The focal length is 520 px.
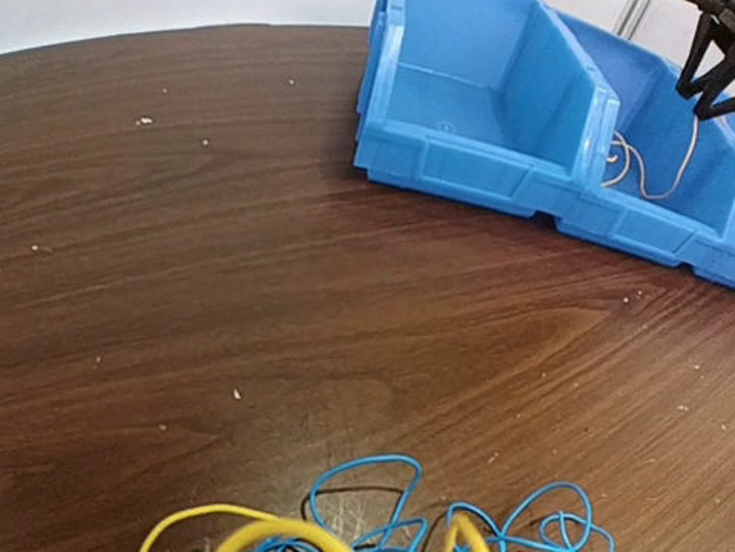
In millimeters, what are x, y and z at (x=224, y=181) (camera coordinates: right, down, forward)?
(-94, -63, 329)

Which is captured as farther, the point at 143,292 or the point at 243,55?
the point at 243,55

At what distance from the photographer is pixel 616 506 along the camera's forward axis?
9.34 inches

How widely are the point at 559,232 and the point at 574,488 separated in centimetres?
20.6

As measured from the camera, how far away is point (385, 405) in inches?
9.80

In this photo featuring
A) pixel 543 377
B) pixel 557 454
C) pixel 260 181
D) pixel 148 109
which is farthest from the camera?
pixel 148 109

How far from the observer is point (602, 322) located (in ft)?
1.072

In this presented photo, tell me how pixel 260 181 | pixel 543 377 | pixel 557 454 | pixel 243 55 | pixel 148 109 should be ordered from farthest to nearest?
pixel 243 55 > pixel 148 109 > pixel 260 181 > pixel 543 377 > pixel 557 454

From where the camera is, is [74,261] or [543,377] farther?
[543,377]

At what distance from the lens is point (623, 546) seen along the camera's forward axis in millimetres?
222

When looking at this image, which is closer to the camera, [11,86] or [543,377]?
[543,377]

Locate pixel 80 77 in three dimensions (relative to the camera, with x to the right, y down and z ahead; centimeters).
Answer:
(-24.6, -17.7, 38.0)

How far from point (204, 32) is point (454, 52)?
25.4cm

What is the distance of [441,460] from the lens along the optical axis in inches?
9.25

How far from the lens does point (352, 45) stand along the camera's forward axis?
0.519m

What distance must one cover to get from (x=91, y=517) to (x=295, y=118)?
0.318 metres

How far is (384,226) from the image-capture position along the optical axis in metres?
0.334

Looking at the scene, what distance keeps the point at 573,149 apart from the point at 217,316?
25.0cm

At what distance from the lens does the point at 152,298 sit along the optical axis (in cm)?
25.6

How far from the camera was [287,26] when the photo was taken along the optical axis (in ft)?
1.704

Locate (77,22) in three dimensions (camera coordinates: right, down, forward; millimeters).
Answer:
(-298, -271, 439)

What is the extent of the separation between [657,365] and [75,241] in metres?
0.382

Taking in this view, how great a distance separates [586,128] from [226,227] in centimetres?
24.0
